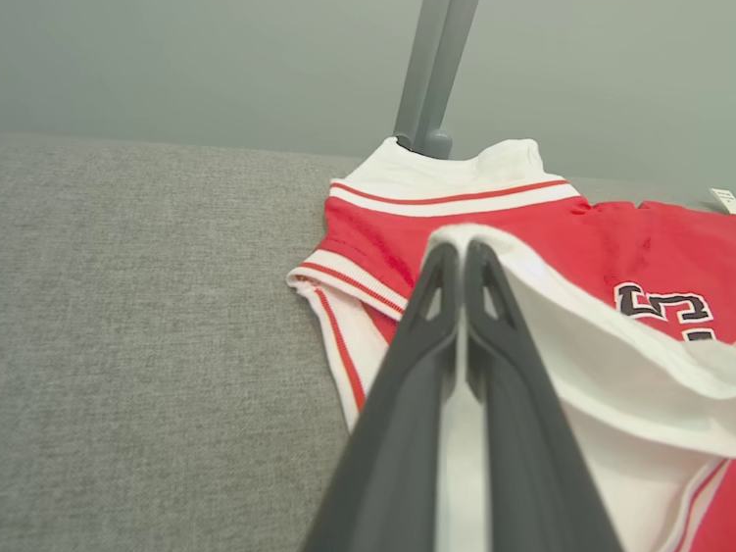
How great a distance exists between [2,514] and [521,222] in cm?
23.2

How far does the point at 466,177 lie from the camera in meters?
0.295

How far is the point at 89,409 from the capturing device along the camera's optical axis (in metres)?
0.157

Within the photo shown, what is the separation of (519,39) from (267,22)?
30.1 centimetres

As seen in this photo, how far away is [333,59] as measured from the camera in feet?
1.750

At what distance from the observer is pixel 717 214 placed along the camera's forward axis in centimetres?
32.8

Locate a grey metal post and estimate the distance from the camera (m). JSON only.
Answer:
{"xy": [448, 24], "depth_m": 0.533}

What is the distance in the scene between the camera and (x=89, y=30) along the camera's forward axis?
1.588 ft

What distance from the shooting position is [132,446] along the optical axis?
15.1cm

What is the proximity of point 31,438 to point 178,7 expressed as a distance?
461mm

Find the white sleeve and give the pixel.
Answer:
(604, 365)

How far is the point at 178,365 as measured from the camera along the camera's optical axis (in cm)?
17.2

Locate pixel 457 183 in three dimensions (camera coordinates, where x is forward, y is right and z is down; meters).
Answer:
(0.286, 0.054, -0.056)

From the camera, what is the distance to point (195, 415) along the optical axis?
0.526 ft

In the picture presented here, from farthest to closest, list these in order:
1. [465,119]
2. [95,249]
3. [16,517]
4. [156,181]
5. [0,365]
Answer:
1. [465,119]
2. [156,181]
3. [95,249]
4. [0,365]
5. [16,517]

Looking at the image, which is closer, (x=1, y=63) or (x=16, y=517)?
(x=16, y=517)

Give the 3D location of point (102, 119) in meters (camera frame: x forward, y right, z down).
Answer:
(0.547, -0.284, -0.170)

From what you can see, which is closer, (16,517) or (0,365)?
(16,517)

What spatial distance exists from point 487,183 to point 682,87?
1.870 ft
